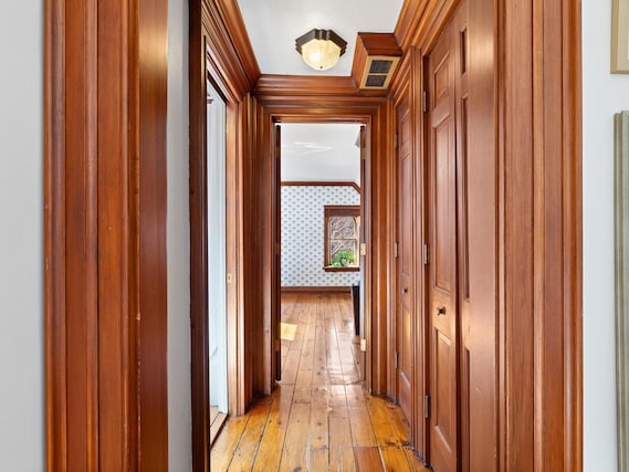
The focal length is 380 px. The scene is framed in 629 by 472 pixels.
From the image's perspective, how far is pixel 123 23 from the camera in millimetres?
762

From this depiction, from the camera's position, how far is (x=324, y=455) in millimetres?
2177

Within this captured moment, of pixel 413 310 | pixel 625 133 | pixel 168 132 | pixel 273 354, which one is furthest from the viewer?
pixel 273 354

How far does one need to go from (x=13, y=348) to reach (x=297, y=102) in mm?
2713

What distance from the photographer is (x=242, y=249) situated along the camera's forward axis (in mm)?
2689

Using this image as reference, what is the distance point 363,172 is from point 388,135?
0.44m

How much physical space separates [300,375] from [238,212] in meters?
1.71

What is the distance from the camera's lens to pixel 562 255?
0.80 metres

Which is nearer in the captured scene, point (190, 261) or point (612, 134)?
point (612, 134)

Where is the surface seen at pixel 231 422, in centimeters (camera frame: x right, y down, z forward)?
(-56, 127, 259)

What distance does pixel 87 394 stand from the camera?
75 cm

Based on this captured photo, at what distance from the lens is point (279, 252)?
127 inches

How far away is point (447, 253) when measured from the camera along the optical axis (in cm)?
174

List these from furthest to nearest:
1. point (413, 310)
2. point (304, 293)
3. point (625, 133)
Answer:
point (304, 293)
point (413, 310)
point (625, 133)

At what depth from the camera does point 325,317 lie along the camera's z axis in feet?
20.3

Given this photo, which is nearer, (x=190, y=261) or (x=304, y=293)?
(x=190, y=261)

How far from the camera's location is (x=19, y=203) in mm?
672

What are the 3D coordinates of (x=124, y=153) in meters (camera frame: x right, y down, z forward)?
(-0.38, -0.16, 0.76)

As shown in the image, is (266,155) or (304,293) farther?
(304,293)

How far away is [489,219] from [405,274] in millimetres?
1793

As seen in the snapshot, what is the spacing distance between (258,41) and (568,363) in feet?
7.73

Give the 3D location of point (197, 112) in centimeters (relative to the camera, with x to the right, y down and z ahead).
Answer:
(-46, -49, 151)

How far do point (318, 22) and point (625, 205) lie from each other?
1914 millimetres
